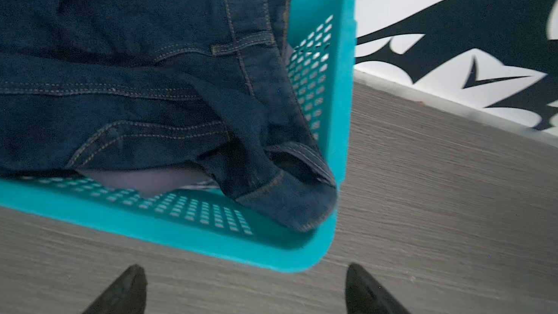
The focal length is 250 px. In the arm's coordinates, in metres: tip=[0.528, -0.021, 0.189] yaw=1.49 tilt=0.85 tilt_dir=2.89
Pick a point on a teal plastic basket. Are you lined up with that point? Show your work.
Teal plastic basket: pixel (211, 233)
Where the gripper would land if it went straight down: (207, 257)
Offset right in the picture ~ -0.005 m
Offset up in the picture ~ 0.018 m
Picture right, in the arm's axes = (cos(yaw), sin(yaw)) = (cos(1.49), sin(1.49)) = (0.081, 0.997)
Picture up, in the arm's axes = (-sin(yaw), cos(yaw)) = (-0.997, 0.081)
Move = offset right * picture right + offset up * picture up = -0.005 * (0.081, 0.997) + 0.018 * (-0.997, 0.081) = (-0.018, -0.004) m
New position = tip + move = (0.528, -0.021) + (-0.018, -0.004) = (0.510, -0.025) m
Distance to move = sqrt((-0.018)**2 + (-0.004)**2) = 0.018 m
Lined up (within 0.02 m)? 0.018 < 0.02, so yes
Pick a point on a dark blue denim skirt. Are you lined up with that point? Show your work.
Dark blue denim skirt: pixel (74, 76)
Where the gripper would land if it went straight down: (207, 257)
Offset right in the picture ~ -0.109 m
Offset up in the picture ~ 0.121 m
Picture right, in the arm's axes = (cos(yaw), sin(yaw)) = (cos(1.49), sin(1.49)) = (0.081, 0.997)
Picture up, in the arm's axes = (-sin(yaw), cos(yaw)) = (-0.997, 0.081)
Move = offset right * picture right + offset up * picture up = -0.109 * (0.081, 0.997) + 0.121 * (-0.997, 0.081) = (-0.129, -0.099) m
New position = tip + move = (0.528, -0.021) + (-0.129, -0.099) = (0.399, -0.120) m
Distance to move = sqrt((-0.129)**2 + (-0.099)**2) = 0.163 m
Lined up (within 0.02 m)? 0.163 >= 0.02, so no
